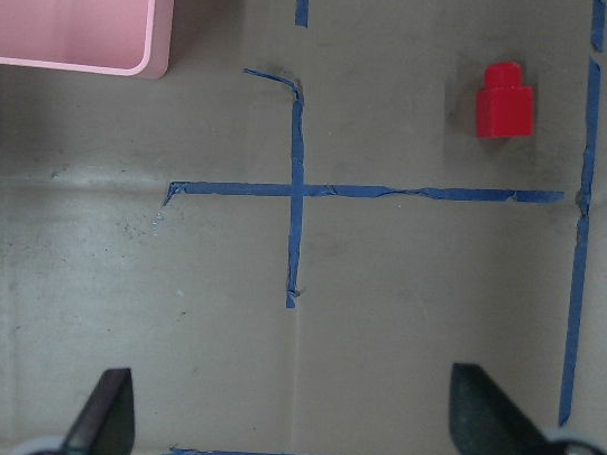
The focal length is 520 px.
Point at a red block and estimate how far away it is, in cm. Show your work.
Position in the image: (506, 105)
Opposite edges: (505, 63), (505, 137)
Span in pixels = 137 - 63 = 74 px
Actual span ≈ 5.8 cm
Depth = focal length * actual span / span in pixels = 520 * 5.8 / 74 = 40.8 cm
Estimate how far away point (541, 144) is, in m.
0.43
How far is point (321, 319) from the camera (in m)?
0.45
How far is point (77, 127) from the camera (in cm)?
44.1
